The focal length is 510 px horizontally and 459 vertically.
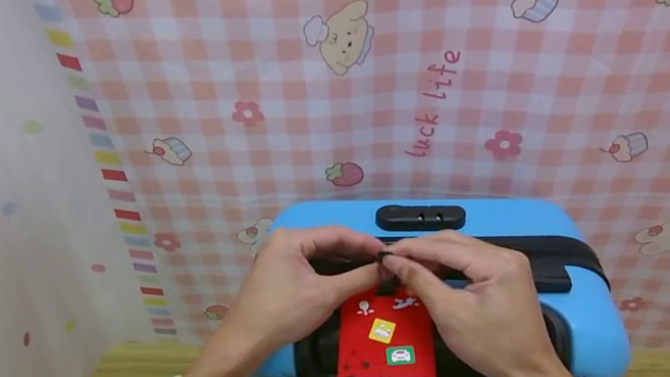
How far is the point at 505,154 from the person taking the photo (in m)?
0.568

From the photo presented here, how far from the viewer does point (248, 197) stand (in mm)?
627

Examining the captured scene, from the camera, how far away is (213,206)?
641 mm

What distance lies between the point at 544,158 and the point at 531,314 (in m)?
0.310

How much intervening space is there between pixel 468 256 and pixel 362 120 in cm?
28.3

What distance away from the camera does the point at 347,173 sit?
60.7 cm

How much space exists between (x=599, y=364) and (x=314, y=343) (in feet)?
0.684

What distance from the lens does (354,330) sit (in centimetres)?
36.3

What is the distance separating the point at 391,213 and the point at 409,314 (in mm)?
121

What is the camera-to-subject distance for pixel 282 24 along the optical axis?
1.573ft

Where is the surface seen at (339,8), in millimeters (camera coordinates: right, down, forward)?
(5, -182, 469)

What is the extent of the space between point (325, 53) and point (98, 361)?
2.134 ft

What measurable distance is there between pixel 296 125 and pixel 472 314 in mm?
324

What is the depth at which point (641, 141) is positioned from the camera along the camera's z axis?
1.785 feet

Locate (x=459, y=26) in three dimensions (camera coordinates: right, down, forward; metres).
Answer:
(0.121, -0.174, 0.494)

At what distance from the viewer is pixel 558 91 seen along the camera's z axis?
51.0cm

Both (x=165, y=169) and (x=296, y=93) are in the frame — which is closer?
(x=296, y=93)

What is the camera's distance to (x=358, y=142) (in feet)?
1.906

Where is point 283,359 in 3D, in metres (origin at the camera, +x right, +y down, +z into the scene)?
(-0.038, 0.141, 0.378)
